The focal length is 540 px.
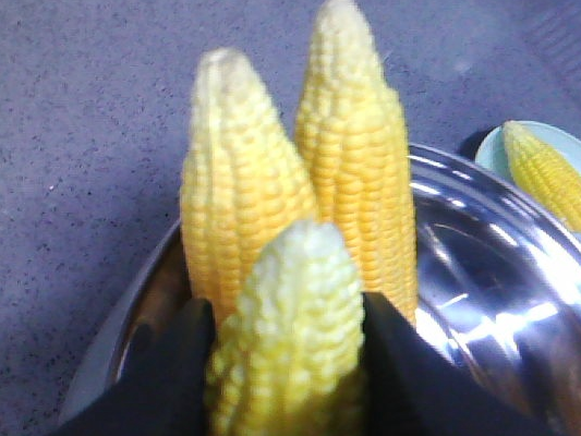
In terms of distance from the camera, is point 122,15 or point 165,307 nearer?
point 165,307

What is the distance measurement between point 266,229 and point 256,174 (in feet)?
0.053

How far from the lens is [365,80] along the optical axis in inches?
6.80

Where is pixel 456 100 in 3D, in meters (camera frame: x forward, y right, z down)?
(0.511, 0.157, -0.111)

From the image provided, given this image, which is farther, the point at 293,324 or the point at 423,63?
the point at 423,63

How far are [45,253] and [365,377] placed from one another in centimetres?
23.4

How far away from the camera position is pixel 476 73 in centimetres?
54.5

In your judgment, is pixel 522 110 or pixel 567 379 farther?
pixel 522 110

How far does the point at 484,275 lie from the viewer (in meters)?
0.273

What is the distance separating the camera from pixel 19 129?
0.313m

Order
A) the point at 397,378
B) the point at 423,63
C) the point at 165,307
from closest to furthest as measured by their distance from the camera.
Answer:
the point at 397,378 < the point at 165,307 < the point at 423,63

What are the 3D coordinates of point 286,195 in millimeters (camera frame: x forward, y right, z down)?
(151, -1, -6)

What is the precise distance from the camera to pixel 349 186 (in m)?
0.183

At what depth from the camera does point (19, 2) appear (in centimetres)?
35.4

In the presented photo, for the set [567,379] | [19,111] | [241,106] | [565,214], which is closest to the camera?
[241,106]

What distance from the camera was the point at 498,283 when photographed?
0.893 ft

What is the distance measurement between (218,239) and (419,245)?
0.479ft

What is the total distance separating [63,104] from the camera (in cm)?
33.4

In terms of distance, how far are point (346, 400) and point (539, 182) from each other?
1.264 feet

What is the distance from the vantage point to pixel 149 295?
17.0 centimetres

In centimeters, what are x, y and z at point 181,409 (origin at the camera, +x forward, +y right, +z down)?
(8.3, -1.6, 2.9)

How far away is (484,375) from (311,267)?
226mm

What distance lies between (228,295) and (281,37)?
34.0 centimetres
